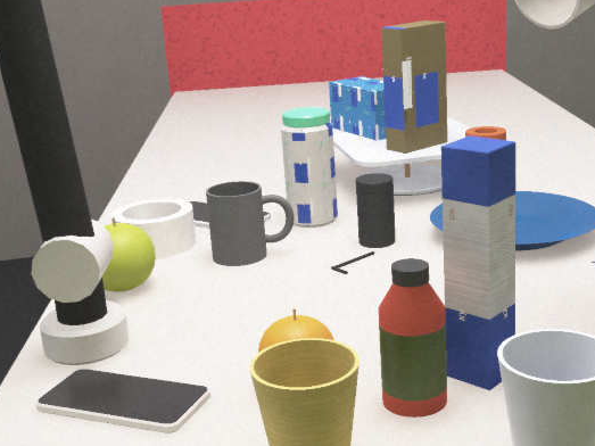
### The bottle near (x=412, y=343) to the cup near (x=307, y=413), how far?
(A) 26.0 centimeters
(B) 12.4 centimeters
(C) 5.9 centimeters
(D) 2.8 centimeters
B

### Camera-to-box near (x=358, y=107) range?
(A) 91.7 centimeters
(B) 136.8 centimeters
B

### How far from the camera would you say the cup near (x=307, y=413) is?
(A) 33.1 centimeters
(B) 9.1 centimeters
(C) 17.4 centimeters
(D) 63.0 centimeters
D

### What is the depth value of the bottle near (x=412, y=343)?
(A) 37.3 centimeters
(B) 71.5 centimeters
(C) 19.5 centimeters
B

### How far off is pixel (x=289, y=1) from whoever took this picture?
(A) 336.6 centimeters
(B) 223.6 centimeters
B

